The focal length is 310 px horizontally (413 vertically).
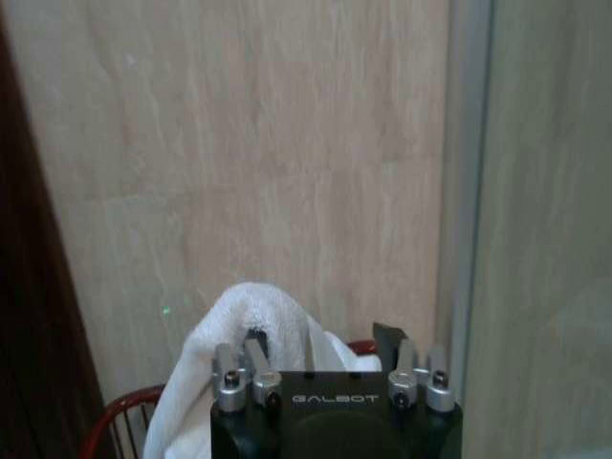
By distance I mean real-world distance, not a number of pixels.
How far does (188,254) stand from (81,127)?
160 mm

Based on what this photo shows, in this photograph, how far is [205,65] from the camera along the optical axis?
0.360 meters

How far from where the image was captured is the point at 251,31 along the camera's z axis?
1.185ft

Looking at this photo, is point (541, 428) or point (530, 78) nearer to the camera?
point (530, 78)

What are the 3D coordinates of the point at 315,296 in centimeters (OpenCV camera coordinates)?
(0.7, 6.8, 44.9)

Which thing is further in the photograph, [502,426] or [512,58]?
[502,426]

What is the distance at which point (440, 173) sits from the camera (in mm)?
443

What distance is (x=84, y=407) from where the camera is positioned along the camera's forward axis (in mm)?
403

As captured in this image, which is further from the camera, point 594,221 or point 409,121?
point 594,221

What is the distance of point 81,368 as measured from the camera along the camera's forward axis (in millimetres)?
397

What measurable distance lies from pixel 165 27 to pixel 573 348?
0.715 meters

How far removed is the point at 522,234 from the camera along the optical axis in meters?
0.462

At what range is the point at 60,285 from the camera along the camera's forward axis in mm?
370

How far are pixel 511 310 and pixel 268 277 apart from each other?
0.383 metres

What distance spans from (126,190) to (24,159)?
0.321 feet

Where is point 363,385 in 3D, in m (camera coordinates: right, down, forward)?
(0.023, 0.049, 0.134)

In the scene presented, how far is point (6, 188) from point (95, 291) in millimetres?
121

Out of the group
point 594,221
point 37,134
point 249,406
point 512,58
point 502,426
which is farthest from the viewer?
point 502,426

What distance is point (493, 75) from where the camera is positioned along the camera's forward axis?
0.390m

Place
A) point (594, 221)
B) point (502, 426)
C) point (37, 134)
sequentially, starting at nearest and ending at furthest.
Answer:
point (37, 134), point (594, 221), point (502, 426)

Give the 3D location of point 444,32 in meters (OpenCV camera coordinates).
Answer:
(0.175, -0.196, 0.402)

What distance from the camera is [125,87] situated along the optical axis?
1.149 ft

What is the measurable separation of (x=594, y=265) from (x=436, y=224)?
275mm
